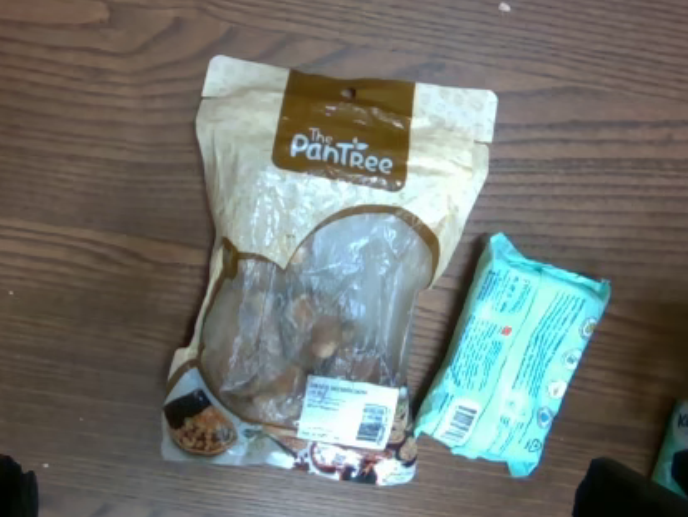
up or down, end-effector frame, gripper line to the beige Pantree snack pouch @ (346,160), how far
Up: 13 millimetres
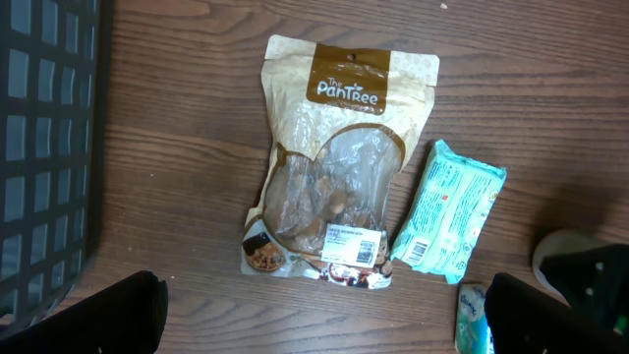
up or down, end-effector frame, gripper line to the beige Pantree snack pouch @ (350,96), how far
Up: 13 millimetres
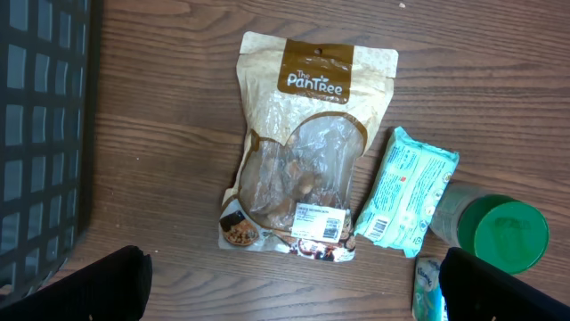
up or down, end-effector frame, gripper line to the snack pouch @ (317,87), how far
Up: 13 millimetres
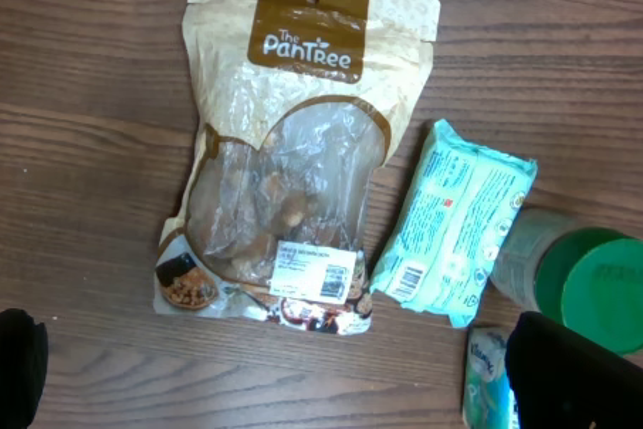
up or down, end-effector frame, gripper line to the snack pouch @ (311,57), how far
Up: 13 millimetres
